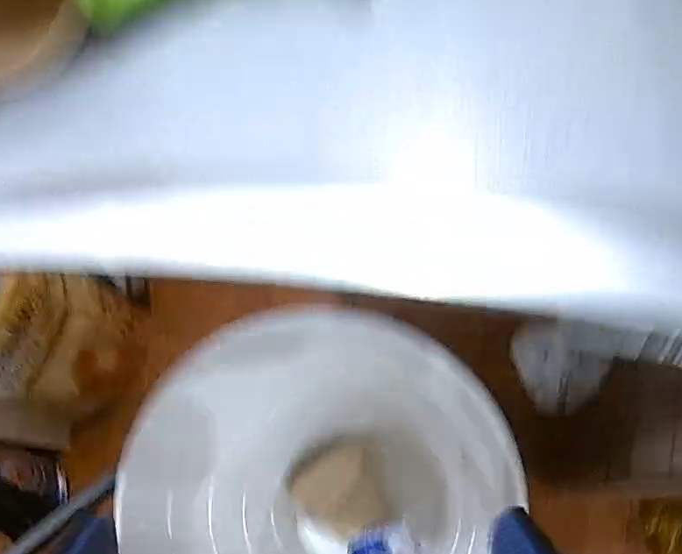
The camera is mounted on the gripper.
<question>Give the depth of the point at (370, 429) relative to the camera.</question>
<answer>~0.528 m</answer>
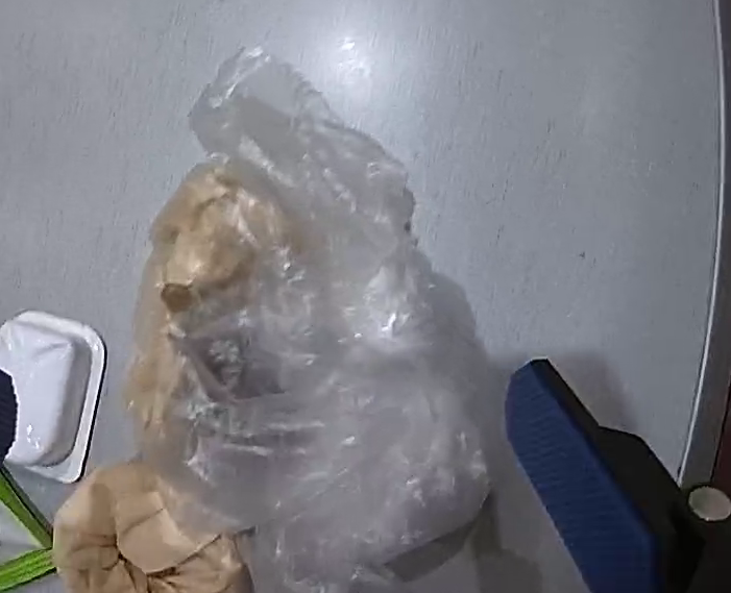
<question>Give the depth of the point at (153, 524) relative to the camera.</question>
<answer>~0.149 m</answer>
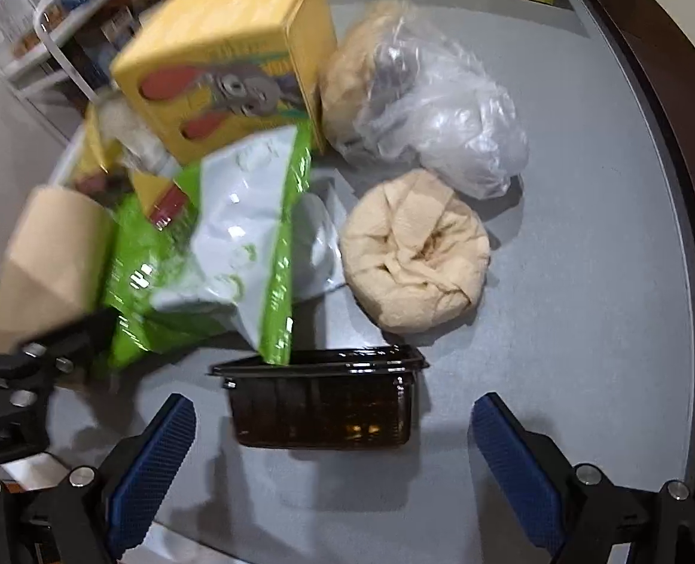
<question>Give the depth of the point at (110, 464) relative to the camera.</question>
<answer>~0.067 m</answer>
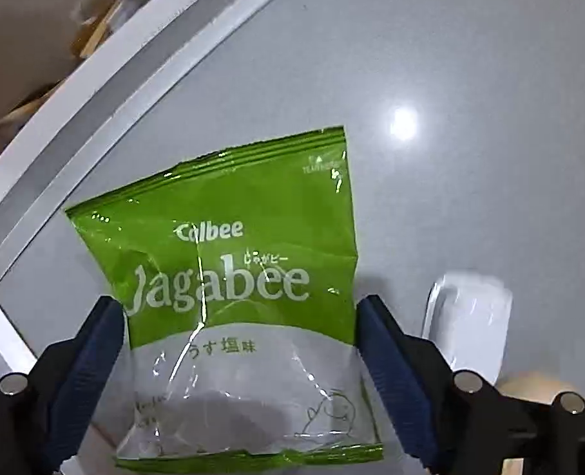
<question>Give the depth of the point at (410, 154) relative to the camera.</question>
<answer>~0.156 m</answer>
